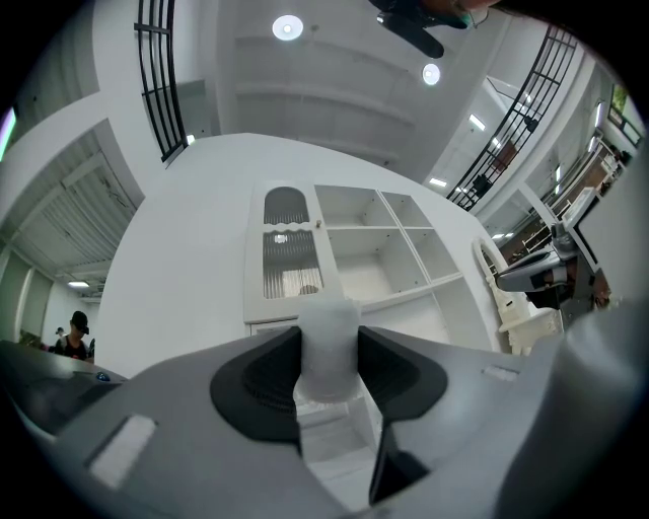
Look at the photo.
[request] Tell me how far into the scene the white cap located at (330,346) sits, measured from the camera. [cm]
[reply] 10.0
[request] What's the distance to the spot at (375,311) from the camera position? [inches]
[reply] 27.8
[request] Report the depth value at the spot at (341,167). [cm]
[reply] 139.5
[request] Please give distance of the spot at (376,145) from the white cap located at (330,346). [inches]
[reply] 203.9
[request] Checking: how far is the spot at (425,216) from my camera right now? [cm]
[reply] 82.1
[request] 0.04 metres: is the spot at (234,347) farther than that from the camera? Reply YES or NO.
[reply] YES
